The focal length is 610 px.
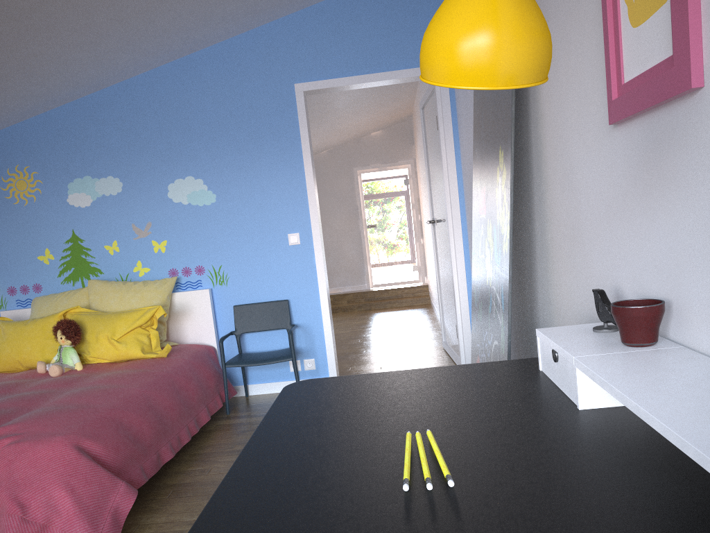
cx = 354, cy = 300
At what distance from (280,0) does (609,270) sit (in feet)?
10.4

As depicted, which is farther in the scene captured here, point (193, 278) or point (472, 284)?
point (193, 278)

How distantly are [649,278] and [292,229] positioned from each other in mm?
3264

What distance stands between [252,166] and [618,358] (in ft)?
11.7

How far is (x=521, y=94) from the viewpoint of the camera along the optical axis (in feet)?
7.20

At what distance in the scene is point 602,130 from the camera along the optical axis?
4.67 ft

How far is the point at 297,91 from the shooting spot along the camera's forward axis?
4.17 meters

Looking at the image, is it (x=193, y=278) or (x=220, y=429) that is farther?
(x=193, y=278)

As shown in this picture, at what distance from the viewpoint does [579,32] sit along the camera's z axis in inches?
59.6

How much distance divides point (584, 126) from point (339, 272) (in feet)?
30.8

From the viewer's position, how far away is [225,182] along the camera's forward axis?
4.29 m

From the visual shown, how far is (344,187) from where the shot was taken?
1069 centimetres

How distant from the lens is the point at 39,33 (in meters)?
3.21

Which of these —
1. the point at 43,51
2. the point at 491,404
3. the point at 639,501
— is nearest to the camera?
the point at 639,501

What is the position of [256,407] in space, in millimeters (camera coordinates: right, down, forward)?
(-659, 721, 4124)

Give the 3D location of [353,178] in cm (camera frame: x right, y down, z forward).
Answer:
(-3, -211, 1066)

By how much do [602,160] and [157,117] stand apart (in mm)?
3555

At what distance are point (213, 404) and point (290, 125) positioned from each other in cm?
194

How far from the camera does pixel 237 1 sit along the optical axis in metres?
3.65

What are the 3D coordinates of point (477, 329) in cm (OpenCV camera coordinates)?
(56, 13, 281)

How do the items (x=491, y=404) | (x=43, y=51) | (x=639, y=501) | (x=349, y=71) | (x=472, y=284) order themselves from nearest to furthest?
(x=639, y=501)
(x=491, y=404)
(x=472, y=284)
(x=43, y=51)
(x=349, y=71)

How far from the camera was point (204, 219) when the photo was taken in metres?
4.34
